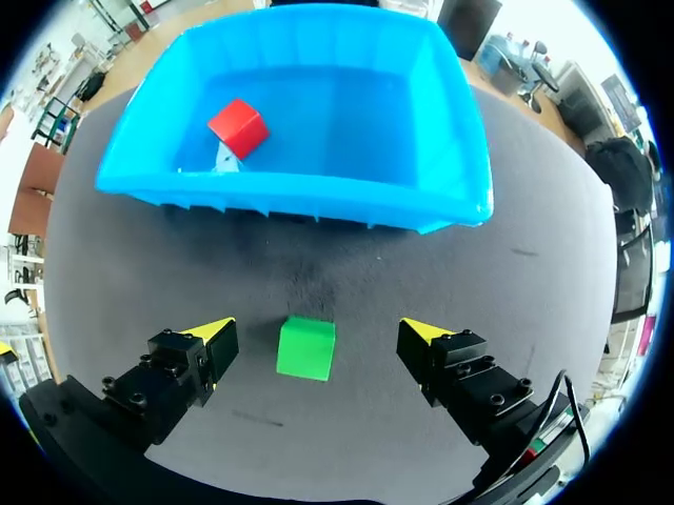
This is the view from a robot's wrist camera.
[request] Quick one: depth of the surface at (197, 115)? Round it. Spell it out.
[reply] six inches
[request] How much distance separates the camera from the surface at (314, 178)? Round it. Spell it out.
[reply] three inches
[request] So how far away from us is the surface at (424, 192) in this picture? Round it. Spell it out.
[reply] three inches
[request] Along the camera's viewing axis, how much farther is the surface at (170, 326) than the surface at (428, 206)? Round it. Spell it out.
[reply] three inches
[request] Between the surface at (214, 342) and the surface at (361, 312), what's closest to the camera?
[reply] the surface at (214, 342)
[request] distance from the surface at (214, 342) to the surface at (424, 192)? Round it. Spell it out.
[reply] four inches
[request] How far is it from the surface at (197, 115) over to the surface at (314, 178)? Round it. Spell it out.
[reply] seven inches
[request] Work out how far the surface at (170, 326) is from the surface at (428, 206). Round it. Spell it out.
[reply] eight inches
